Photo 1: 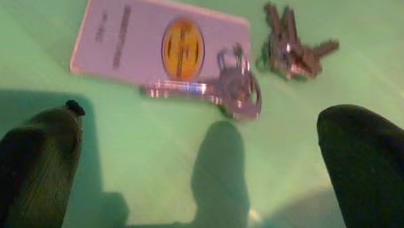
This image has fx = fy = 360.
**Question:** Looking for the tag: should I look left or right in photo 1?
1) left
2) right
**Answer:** 1

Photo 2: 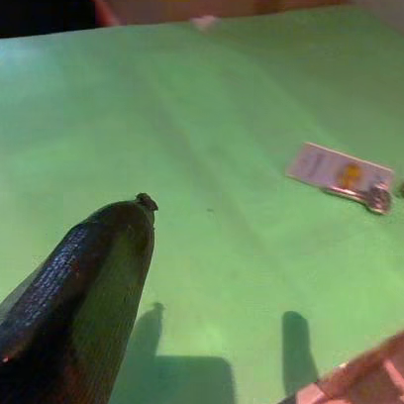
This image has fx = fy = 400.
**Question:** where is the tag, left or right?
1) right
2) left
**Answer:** 1

